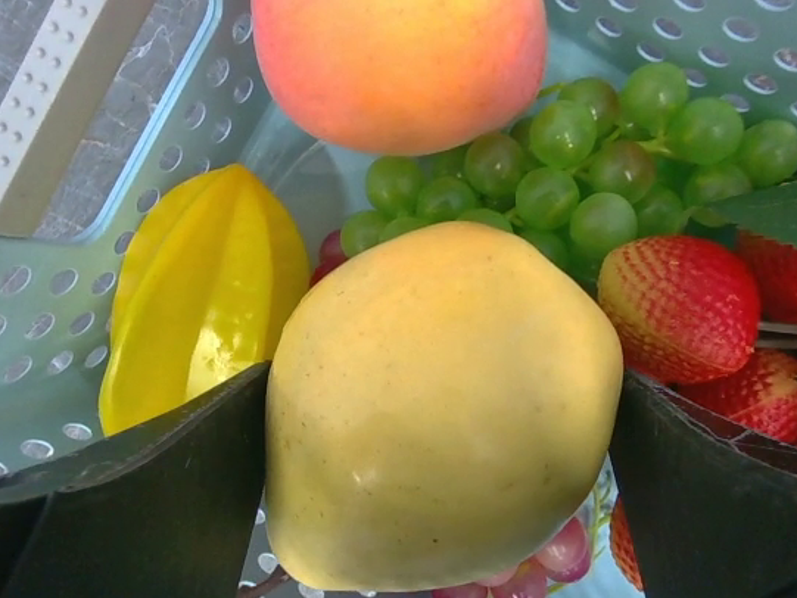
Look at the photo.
The width of the yellow fruit @ column 447, row 383 is 6.9 centimeters.
The image puts the yellow fruit @ column 447, row 383 at a depth of 10.0 centimeters.
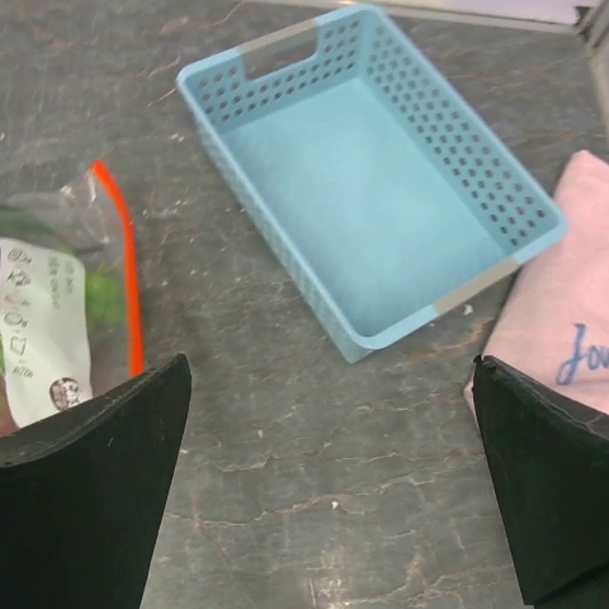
The width of the light blue slatted basket is 21.2 centimeters.
The image puts the light blue slatted basket at a depth of 48.3 centimeters.
